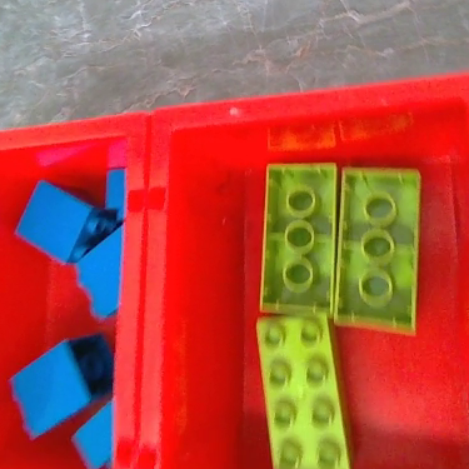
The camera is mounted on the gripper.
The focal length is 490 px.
Vertical direction in the photo, the green brick @ (x=299, y=189) to the green lego @ (x=308, y=435): down.
Direction to move the gripper sideways, toward the green brick @ (x=299, y=189): right.
Horizontal centring requires the green lego @ (x=308, y=435) to move toward the left.
